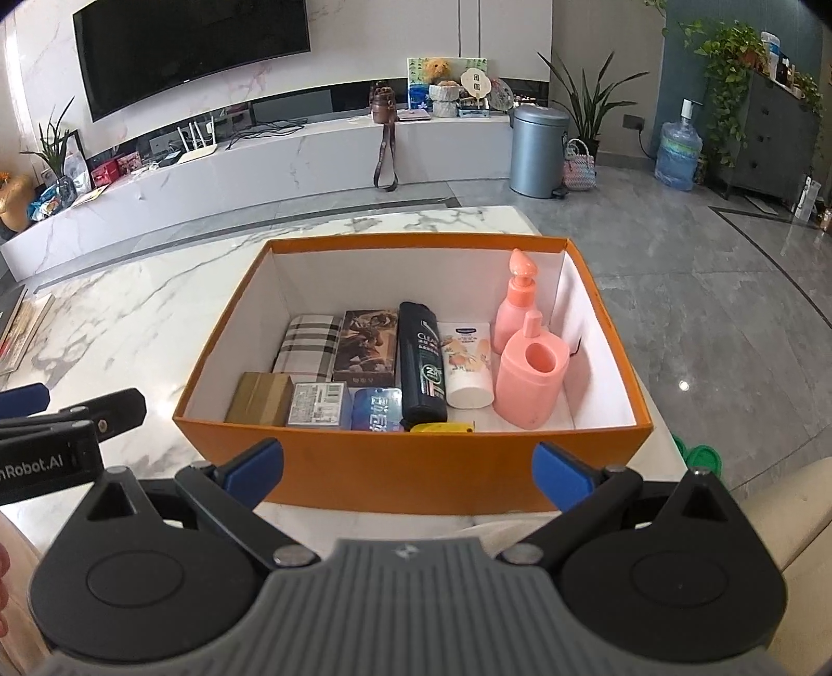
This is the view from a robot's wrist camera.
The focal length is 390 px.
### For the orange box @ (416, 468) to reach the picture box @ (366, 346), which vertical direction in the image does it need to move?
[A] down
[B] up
[B]

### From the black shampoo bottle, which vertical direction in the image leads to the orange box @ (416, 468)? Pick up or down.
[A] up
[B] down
[B]

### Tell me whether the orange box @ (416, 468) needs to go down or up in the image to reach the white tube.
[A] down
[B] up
[B]

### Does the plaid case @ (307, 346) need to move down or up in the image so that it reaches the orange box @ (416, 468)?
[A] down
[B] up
[A]

